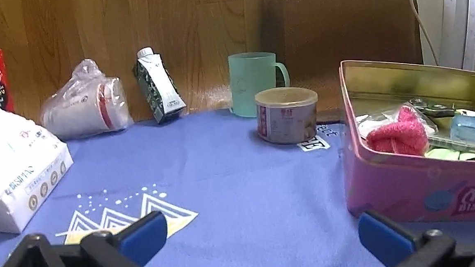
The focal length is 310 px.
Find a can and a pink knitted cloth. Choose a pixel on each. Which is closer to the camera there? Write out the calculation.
Can: at (286, 115), depth: about 37.3 cm
Pink knitted cloth: at (395, 137), depth: about 29.0 cm
Comparison: 29.0 < 37.3
Closer to the camera: pink knitted cloth
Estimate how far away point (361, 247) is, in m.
0.226
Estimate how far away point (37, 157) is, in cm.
28.2
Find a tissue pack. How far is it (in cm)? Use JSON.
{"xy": [8, 176], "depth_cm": 23.1}
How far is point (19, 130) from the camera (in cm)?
28.3
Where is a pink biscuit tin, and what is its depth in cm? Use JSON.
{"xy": [461, 188], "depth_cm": 22.1}
